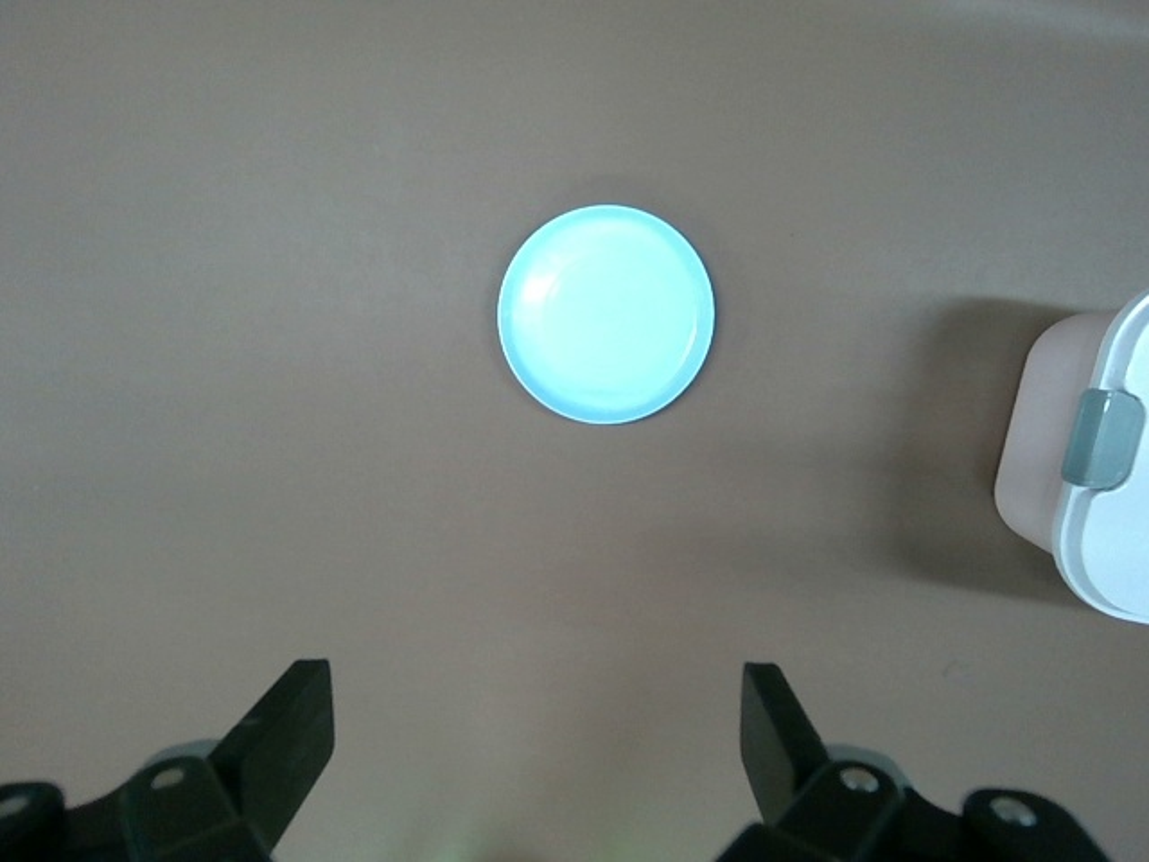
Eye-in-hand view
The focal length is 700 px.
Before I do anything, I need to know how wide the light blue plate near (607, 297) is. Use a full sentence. The light blue plate near (607, 297) is approximately 185 millimeters in width.
